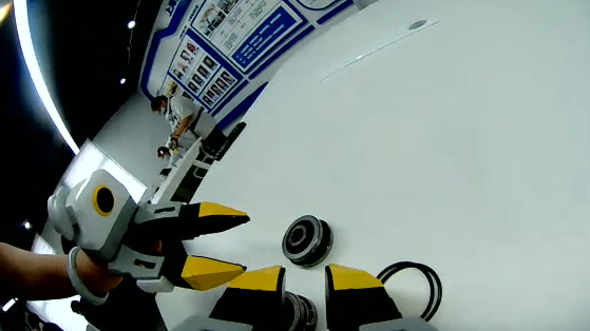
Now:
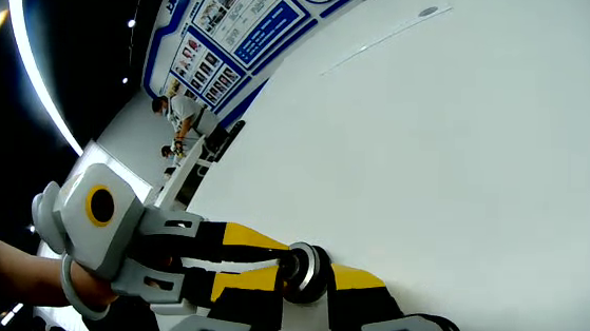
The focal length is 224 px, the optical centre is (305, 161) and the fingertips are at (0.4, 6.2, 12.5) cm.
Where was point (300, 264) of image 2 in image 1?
[306, 232]
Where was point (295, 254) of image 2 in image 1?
[301, 224]
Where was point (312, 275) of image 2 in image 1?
[315, 243]
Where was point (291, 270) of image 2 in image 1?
[297, 238]
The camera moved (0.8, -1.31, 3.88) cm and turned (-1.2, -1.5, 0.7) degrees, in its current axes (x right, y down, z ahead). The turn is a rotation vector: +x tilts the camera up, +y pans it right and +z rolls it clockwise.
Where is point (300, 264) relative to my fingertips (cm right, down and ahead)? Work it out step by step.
Match in image 1: (306, 232)
Lens distortion: too large to triangulate
Depth ≈ 13.3 cm
Right of the camera ≈ -0.3 cm
Down from the camera ≈ 6.6 cm
Offset = (right, down, depth) - fingertips = (-0.3, 6.6, 13.3) - (0.4, 6.2, 12.5) = (-0.7, 0.4, 0.8) cm
Between the fingers? maybe
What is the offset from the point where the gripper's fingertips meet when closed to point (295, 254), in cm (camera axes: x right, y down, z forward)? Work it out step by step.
Match in image 1: (301, 224)
Lens distortion: too large to triangulate
Depth ≈ 14.0 cm
Right of the camera ≈ -0.7 cm
Down from the camera ≈ 6.2 cm
Offset = (right, down, depth) - fingertips = (-0.7, 6.2, 14.0) - (0.4, 6.2, 12.5) = (-1.1, 0.0, 1.5) cm
Between the fingers? maybe
